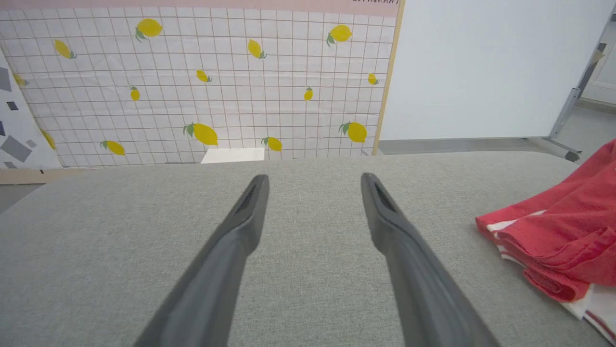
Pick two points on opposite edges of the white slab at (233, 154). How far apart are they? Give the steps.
Real span ≈ 21.9 cm
Edge pixels: (204, 156), (264, 153)
Span in pixels = √((264 - 204)² + (156 - 153)²) = 60 px
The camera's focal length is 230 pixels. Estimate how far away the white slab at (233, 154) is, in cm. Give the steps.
Distance = focal length · real span / span in pixels = 230 · 21.9 / 60 = 84.0 cm
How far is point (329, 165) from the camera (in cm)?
41.4
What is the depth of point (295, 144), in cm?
93.2
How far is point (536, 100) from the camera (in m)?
1.17
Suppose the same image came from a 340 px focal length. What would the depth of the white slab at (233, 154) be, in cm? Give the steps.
Distance = focal length · real span / span in pixels = 340 · 21.9 / 60 = 124.1 cm
